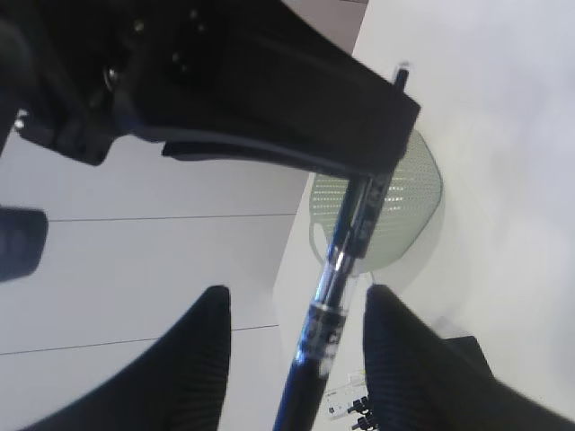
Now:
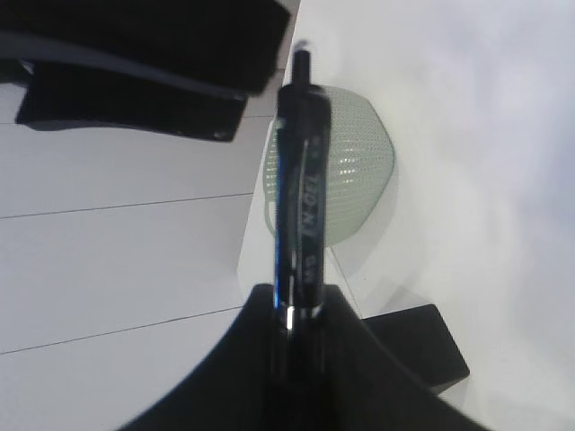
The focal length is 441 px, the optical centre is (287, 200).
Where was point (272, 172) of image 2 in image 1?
[320, 195]
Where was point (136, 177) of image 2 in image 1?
[185, 190]
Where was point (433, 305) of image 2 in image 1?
[473, 337]
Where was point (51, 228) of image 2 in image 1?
[105, 232]
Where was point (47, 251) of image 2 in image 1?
[99, 253]
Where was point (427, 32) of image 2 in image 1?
[482, 73]
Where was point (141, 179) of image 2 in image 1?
[190, 192]
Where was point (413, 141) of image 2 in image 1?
[462, 175]
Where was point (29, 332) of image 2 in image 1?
[76, 328]
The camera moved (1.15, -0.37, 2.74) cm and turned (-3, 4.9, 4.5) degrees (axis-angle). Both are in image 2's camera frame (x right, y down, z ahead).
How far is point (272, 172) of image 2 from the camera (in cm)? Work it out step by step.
In image 1: (320, 195)
Lens distortion: small
Corrected for the turn = (320, 195) rotated by (3, -4.9, -4.5) degrees = (281, 171)
Shift in x = 281 - 272 = 9 px, too small to triangulate
Depth by eye ≈ 63.0 cm
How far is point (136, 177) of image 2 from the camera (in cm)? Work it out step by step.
In image 1: (185, 190)
Lens distortion: small
Corrected for the turn = (185, 190) rotated by (3, -4.9, -4.5) degrees = (143, 176)
Shift in x = 143 - 136 = 7 px, too small to triangulate
Depth by eye ≈ 134.9 cm
